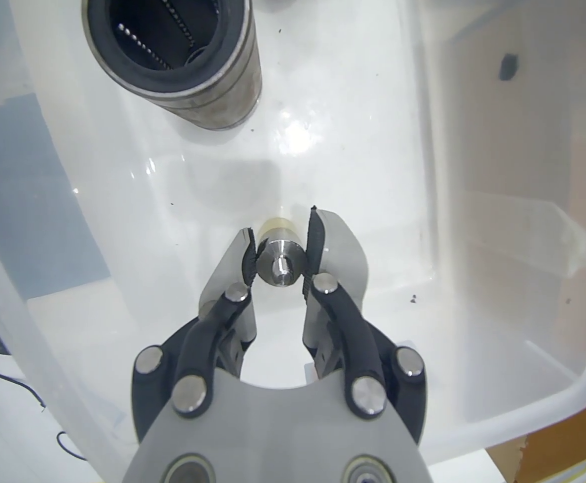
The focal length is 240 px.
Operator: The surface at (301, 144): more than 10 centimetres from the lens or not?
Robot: yes
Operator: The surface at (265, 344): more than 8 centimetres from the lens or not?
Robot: yes
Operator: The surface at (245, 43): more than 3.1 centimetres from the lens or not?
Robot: yes
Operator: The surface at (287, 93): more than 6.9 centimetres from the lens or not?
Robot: yes
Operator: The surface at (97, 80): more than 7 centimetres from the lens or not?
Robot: yes
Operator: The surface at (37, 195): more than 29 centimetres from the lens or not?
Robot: no
